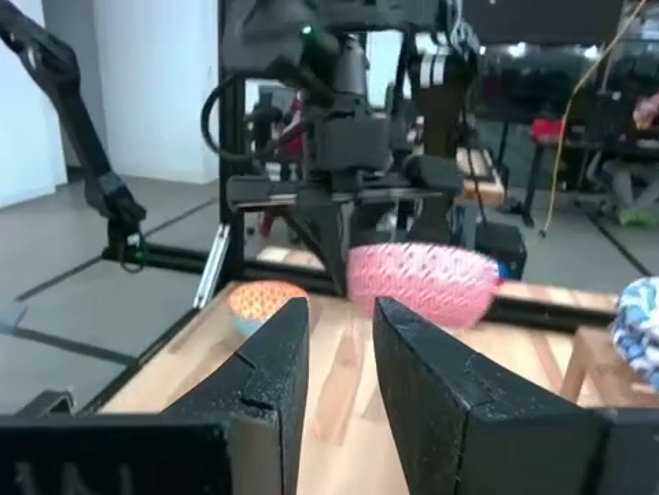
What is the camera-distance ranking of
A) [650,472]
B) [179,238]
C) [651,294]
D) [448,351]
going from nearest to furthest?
[650,472], [448,351], [651,294], [179,238]

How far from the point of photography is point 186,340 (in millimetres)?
630

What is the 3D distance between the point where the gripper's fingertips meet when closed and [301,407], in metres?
0.033

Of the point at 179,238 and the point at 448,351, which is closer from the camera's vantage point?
the point at 448,351

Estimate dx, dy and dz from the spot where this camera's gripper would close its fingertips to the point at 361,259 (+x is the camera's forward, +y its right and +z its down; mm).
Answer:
(219, 18, -10)

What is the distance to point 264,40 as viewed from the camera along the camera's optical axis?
285mm

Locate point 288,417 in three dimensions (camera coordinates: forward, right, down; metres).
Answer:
(0.063, -0.006, 0.024)

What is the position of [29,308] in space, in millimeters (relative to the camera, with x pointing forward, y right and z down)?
(2213, -1552, 317)

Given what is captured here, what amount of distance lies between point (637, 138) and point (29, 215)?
5219mm

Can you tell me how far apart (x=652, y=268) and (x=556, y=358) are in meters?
3.164

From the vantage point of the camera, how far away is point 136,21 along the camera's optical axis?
4130 millimetres

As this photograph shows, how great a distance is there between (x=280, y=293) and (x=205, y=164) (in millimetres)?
4110

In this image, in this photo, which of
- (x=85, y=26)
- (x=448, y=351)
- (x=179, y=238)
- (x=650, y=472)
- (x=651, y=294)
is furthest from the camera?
(x=85, y=26)

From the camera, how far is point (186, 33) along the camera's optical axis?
13.448ft

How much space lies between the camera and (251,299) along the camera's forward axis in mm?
664

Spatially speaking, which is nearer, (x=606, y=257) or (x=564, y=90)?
(x=606, y=257)

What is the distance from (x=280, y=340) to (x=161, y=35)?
480.6cm

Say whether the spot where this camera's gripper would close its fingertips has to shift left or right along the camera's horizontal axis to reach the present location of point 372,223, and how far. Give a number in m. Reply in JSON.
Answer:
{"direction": "right", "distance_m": 0.028}

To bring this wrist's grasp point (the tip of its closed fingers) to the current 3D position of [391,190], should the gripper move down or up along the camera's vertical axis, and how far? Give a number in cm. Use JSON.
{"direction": "up", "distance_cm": 6.2}

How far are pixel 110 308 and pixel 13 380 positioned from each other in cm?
61.9

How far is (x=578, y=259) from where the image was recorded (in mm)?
3279

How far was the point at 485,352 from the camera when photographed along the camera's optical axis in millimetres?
653

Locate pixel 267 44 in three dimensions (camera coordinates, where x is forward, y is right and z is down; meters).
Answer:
(0.284, -0.040, -0.131)

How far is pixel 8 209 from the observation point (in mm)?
3691

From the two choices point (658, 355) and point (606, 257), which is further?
point (606, 257)

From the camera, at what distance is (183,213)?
3.732 m

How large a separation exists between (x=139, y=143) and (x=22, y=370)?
3276mm
